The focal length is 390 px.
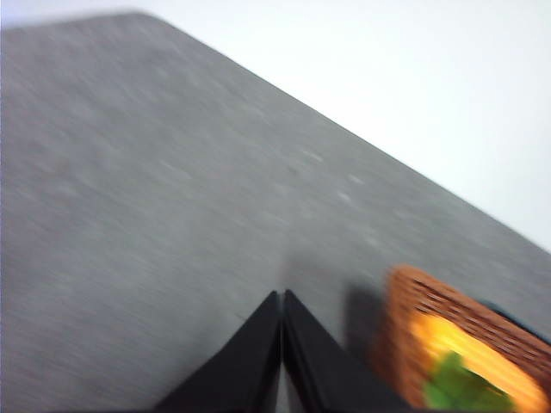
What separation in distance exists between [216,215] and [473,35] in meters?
0.56

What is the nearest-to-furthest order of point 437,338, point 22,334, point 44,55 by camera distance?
point 22,334
point 437,338
point 44,55

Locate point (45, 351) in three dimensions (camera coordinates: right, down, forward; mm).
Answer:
(-119, 72, 194)

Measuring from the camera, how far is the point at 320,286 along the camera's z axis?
0.35m

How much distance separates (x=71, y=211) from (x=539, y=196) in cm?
82.4

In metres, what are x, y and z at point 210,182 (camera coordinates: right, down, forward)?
(-0.074, -0.023, 0.381)

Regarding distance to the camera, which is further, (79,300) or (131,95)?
(131,95)

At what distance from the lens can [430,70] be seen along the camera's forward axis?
2.253 feet

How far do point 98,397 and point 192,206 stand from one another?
0.576 ft

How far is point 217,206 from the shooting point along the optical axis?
14.13 inches

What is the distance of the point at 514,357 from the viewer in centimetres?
33.3

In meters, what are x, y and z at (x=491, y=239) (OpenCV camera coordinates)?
(0.364, 0.060, 0.700)

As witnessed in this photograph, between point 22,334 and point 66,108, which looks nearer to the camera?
point 22,334

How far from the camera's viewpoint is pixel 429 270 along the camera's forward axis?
481 millimetres

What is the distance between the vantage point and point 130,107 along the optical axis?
40.8 cm

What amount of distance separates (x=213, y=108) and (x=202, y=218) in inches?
8.89

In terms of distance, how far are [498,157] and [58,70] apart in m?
0.72

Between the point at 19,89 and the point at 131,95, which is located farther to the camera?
the point at 131,95

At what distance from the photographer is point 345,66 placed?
700 mm

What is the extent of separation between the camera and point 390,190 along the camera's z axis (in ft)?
2.05

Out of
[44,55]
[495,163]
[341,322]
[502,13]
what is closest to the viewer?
[341,322]

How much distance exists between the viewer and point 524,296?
0.58 metres

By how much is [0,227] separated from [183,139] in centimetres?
21.0
